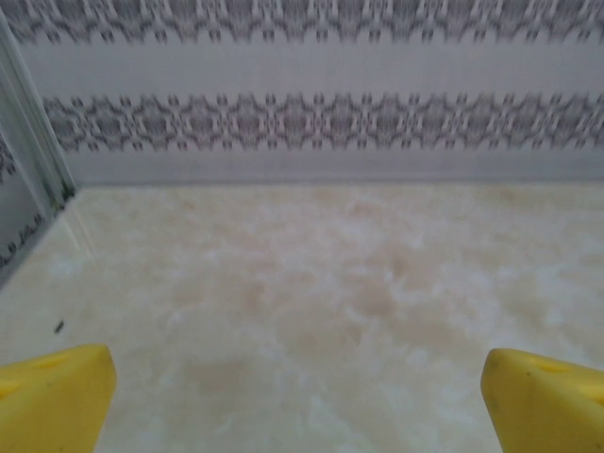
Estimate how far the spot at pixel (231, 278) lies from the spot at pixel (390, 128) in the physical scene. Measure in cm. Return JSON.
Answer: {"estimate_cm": 28.4}
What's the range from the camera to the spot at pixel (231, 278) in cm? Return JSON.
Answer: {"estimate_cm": 36.0}
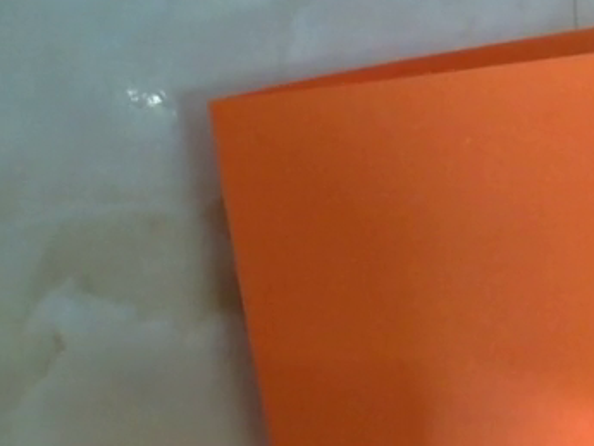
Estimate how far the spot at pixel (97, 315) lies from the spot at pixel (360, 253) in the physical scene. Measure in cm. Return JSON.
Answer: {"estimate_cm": 3.2}
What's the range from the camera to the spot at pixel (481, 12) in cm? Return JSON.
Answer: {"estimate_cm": 9.3}
